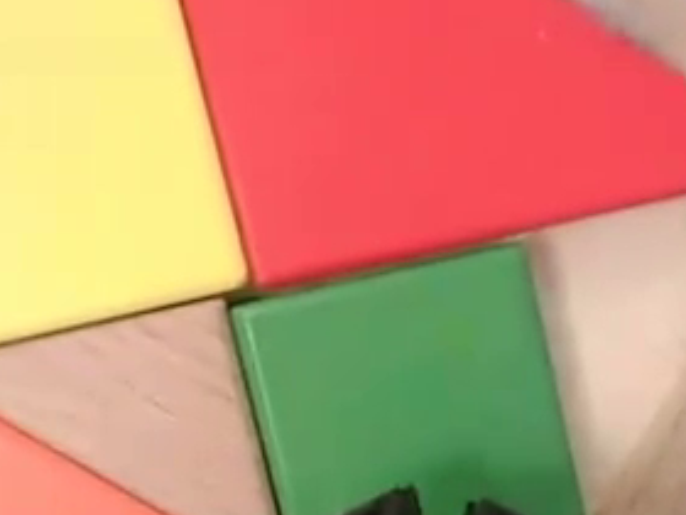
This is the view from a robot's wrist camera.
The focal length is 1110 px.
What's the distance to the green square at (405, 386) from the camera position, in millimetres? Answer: Roughly 130 millimetres from the viewpoint.
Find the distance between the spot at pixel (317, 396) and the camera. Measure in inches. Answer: Close to 5.1 inches.
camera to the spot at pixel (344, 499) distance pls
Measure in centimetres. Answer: 12.9 centimetres, roughly.
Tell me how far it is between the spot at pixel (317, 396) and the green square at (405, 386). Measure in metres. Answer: 0.010 metres or so.
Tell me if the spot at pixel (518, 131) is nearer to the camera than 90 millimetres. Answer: nope
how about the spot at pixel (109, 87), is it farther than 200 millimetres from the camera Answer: nope
